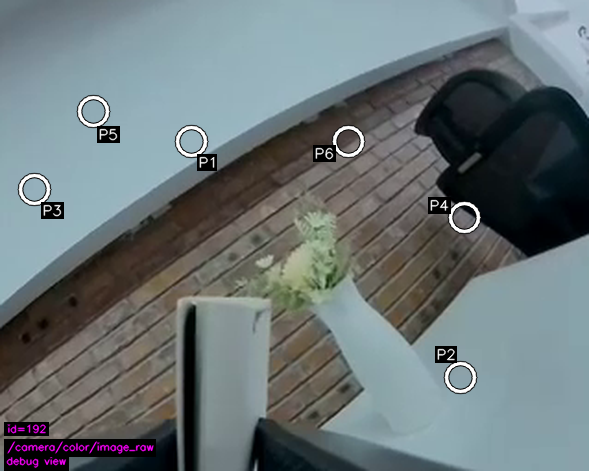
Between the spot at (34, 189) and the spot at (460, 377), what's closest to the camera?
The spot at (460, 377).

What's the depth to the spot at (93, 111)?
716 mm.

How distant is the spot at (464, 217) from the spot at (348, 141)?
495 mm.

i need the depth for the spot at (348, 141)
1026 mm.

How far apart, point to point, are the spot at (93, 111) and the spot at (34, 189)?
312 mm.

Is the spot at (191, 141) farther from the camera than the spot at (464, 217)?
No.

